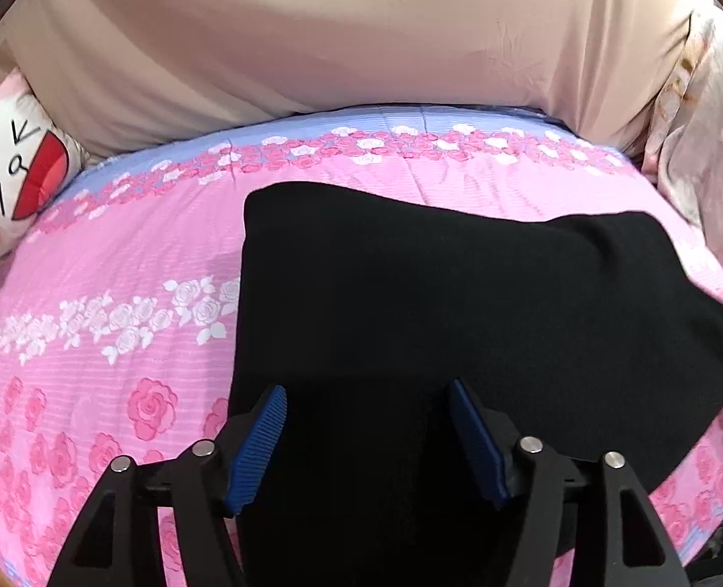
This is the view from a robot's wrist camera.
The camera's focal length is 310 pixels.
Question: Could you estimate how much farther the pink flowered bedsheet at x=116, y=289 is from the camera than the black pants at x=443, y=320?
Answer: 6.8 centimeters farther.

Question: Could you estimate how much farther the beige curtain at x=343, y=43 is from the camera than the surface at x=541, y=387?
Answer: 20.1 centimeters farther.

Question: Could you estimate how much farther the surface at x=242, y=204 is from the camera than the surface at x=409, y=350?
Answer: 15.3 centimeters farther.

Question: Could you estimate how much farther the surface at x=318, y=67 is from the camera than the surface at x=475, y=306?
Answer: 21.4 centimeters farther.

